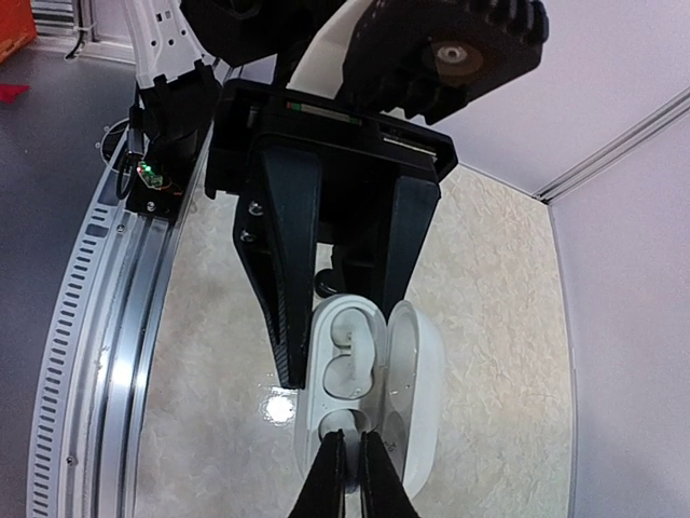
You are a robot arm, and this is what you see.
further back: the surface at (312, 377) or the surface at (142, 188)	the surface at (142, 188)
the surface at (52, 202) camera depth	358 mm
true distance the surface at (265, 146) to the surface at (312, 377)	73 mm
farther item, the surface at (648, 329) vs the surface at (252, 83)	the surface at (648, 329)
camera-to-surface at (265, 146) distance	112 mm
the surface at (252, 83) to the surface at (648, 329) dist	714 mm
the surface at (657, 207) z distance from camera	519 mm
